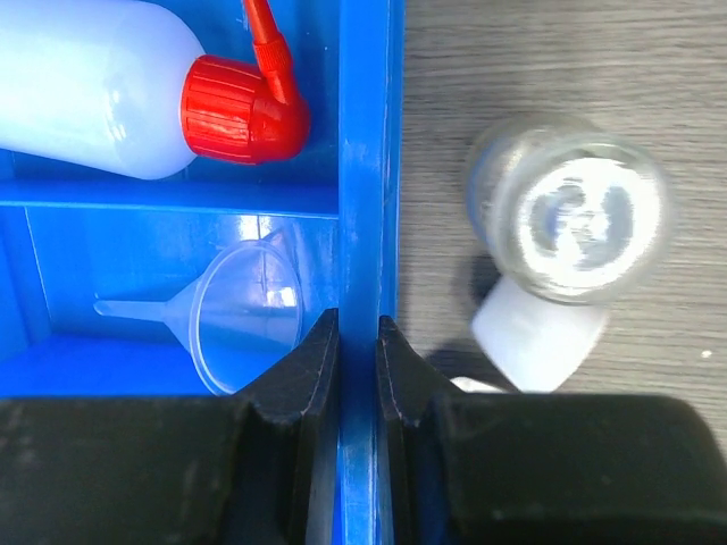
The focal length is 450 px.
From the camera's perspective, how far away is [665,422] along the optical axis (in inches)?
1.31

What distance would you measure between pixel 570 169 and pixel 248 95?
100 millimetres

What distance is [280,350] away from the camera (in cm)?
19.8

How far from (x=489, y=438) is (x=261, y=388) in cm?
5.8

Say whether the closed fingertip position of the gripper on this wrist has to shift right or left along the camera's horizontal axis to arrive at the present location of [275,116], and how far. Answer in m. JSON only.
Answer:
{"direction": "left", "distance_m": 0.026}

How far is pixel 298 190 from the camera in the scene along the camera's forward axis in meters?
0.171

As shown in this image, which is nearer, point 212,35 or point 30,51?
point 30,51

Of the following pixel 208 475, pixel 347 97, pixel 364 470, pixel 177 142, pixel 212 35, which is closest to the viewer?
pixel 208 475

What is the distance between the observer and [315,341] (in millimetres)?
112

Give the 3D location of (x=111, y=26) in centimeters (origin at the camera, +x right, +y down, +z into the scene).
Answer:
(-7.7, -7.5, 13.4)

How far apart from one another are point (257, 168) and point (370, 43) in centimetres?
10.0

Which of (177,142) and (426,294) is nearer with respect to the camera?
(177,142)

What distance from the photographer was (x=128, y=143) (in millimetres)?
145

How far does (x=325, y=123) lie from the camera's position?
0.174 m

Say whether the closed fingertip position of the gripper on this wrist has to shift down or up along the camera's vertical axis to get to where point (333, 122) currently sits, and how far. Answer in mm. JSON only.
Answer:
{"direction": "up", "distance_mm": 76}

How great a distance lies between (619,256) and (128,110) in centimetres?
15.8

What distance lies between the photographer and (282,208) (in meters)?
0.141

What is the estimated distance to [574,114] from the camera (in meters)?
0.167

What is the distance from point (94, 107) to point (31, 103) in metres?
0.021

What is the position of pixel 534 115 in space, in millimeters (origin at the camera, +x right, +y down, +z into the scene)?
(65, -60, 169)

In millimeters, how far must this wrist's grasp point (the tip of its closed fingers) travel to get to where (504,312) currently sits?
58

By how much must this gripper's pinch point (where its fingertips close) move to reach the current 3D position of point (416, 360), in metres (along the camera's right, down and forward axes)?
(0.014, 0.002, -0.050)

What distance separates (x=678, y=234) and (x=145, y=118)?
200mm

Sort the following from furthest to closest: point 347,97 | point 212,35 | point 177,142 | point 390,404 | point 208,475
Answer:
point 212,35 > point 177,142 > point 347,97 > point 390,404 > point 208,475

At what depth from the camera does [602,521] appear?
29 mm

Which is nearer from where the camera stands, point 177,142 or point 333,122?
point 177,142

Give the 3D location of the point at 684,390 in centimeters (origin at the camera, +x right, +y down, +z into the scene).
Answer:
(14.0, 5.2, 19.3)
